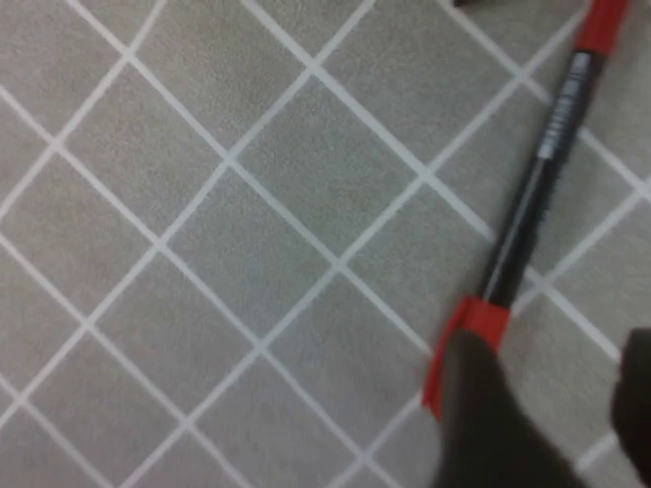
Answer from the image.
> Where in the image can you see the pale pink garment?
Not in view.
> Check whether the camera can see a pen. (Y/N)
Y.
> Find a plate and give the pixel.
No plate in view.
